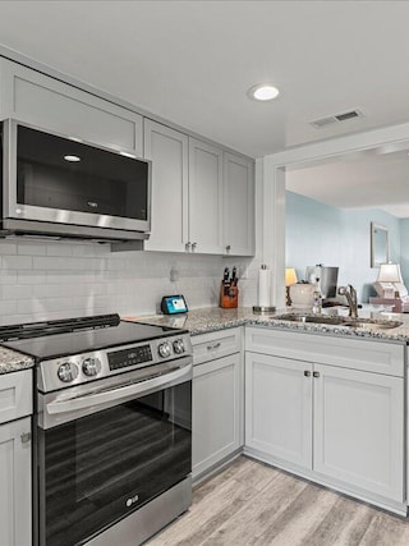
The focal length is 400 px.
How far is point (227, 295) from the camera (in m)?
3.316
